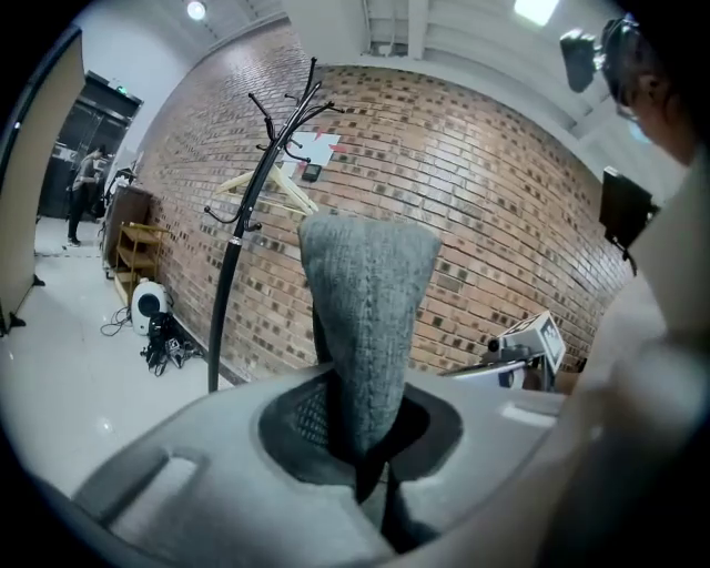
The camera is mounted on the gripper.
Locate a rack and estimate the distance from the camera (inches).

x=246, y=222, 19.8 inches

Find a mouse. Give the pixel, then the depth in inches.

not in this picture

